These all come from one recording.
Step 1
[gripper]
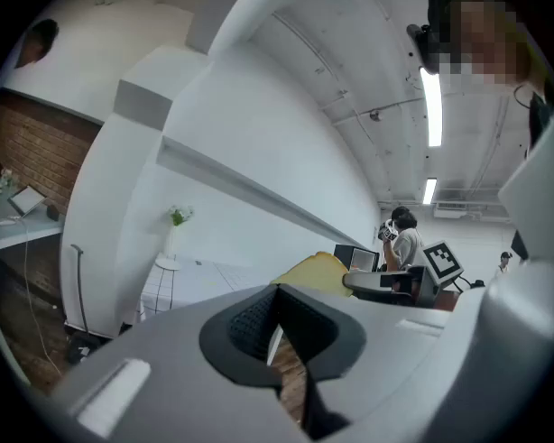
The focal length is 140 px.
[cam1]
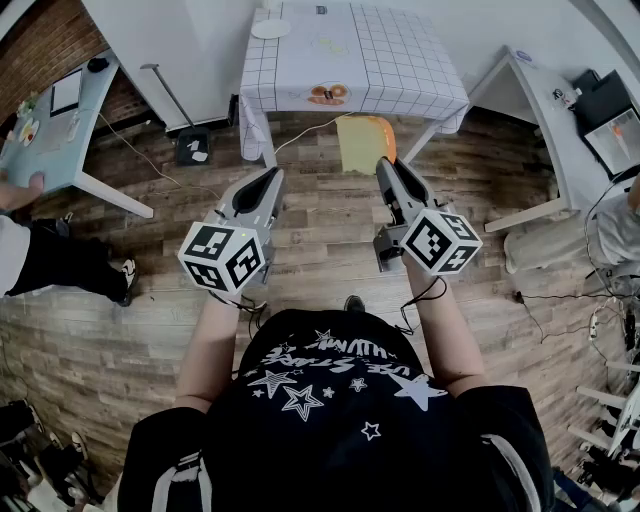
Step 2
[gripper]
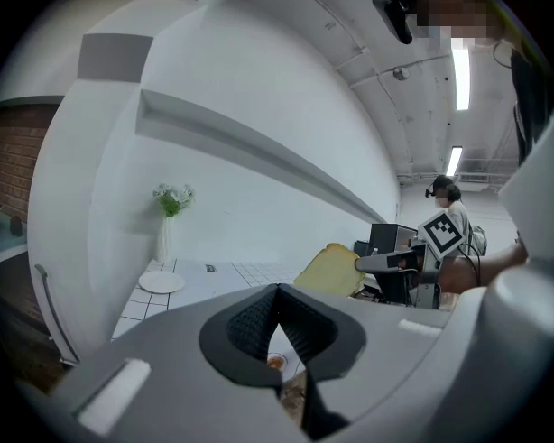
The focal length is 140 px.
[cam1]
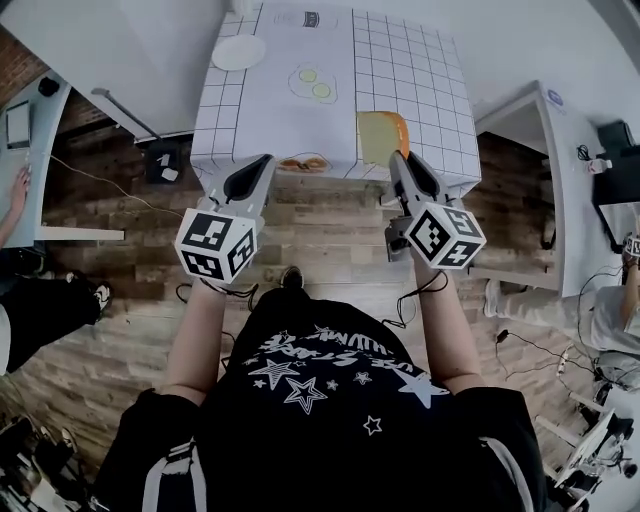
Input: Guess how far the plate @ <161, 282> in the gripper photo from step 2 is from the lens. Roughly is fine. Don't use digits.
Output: thirty-six centimetres
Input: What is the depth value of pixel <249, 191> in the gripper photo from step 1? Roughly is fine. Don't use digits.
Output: one hundred five centimetres
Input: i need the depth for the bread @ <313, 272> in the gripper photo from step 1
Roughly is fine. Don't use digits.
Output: twenty-four centimetres
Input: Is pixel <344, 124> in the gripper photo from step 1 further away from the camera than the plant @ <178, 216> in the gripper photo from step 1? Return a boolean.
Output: true
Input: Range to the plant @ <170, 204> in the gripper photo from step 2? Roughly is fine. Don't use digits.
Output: forty-nine centimetres
